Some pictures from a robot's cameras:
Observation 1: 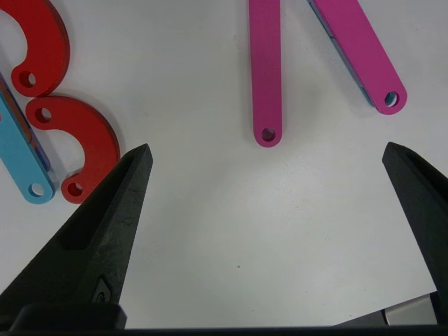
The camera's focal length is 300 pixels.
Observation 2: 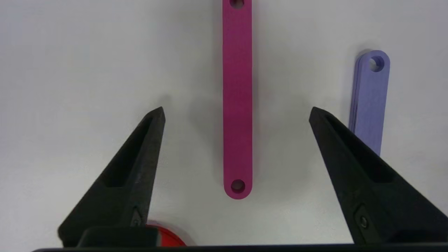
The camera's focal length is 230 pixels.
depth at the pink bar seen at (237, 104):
14cm
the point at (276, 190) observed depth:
15cm
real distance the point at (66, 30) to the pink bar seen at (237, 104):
13cm
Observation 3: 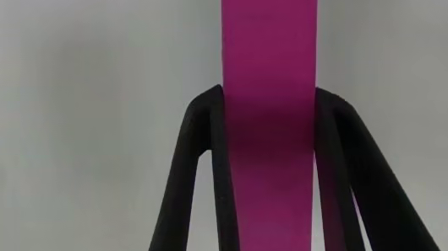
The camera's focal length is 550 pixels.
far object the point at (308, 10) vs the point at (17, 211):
the point at (17, 211)
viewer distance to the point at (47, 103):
18cm
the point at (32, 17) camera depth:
17cm
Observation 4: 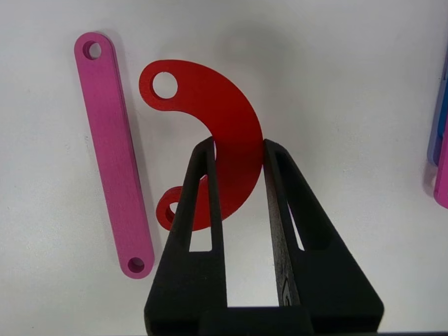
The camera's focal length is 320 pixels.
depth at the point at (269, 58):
16cm
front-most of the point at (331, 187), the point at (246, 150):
the point at (246, 150)
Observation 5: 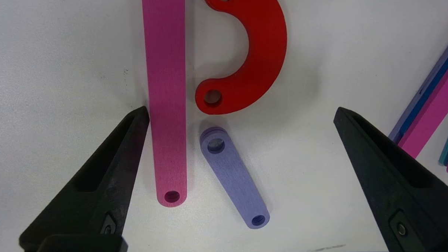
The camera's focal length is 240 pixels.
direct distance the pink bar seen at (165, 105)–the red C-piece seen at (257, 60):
5cm
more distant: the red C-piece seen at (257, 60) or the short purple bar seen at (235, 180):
the short purple bar
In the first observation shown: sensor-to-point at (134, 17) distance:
18cm
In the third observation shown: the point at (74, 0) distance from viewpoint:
17cm
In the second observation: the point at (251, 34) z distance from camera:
14cm
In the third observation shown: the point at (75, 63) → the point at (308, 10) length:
9cm
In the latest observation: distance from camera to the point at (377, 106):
16cm
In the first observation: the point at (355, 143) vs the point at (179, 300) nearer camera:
the point at (355, 143)
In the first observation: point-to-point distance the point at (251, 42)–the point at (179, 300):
20cm
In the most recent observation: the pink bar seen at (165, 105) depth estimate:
12cm
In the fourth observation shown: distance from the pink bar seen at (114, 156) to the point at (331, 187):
12cm
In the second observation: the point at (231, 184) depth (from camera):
14cm
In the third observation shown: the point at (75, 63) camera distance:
17cm
